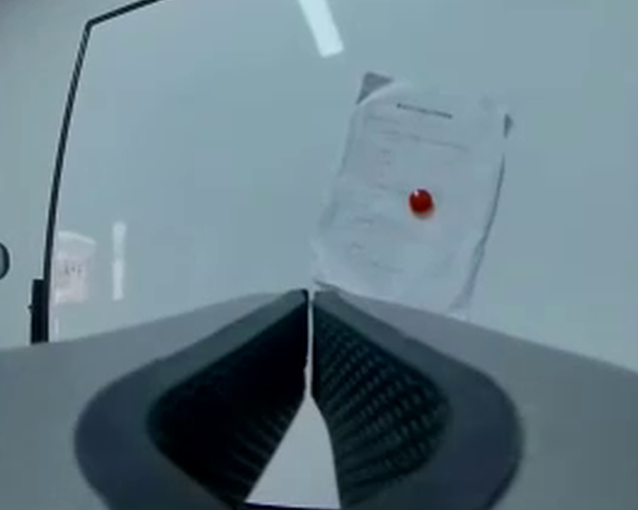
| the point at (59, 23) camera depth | 1095 mm |
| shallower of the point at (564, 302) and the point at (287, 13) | the point at (564, 302) |
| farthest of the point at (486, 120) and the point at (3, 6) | the point at (3, 6) |
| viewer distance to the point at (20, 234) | 1037 mm |
